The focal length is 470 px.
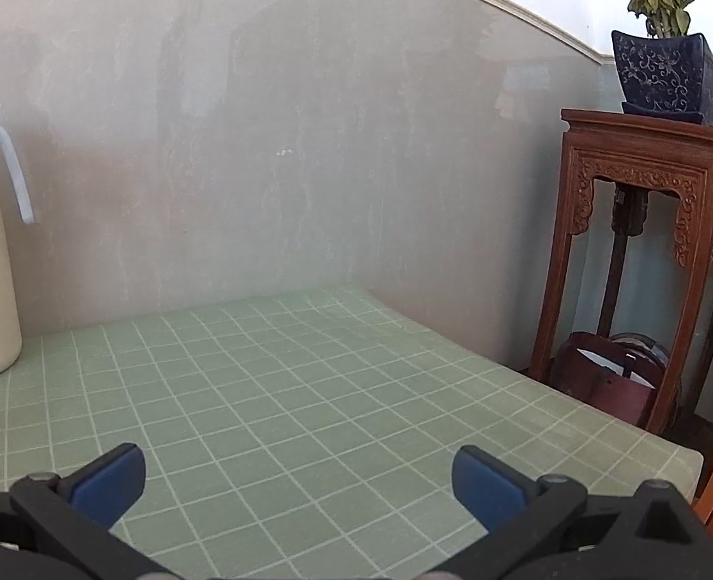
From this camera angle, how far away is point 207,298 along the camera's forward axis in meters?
0.567

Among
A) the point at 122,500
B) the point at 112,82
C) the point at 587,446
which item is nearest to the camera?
the point at 122,500

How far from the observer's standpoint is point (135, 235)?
0.496 m

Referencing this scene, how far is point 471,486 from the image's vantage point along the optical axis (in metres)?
0.110

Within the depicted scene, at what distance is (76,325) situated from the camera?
474 millimetres

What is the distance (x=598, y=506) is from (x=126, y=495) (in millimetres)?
110

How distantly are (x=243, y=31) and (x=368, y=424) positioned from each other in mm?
474

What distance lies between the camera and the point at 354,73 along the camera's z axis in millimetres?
613

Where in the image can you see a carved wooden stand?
(697, 181)

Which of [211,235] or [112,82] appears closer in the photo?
[112,82]

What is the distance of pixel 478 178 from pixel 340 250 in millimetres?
309

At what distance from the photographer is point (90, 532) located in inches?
2.31

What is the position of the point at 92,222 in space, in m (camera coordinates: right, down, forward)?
(-0.288, -0.080, 0.462)

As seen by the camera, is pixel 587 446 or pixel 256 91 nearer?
pixel 587 446

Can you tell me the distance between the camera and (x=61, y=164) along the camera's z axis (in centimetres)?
42.6

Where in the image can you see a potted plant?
[662, 62]

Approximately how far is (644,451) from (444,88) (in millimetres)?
610

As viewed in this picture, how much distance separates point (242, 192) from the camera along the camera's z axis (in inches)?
22.14

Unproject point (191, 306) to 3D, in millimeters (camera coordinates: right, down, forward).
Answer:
(-202, 19, 558)
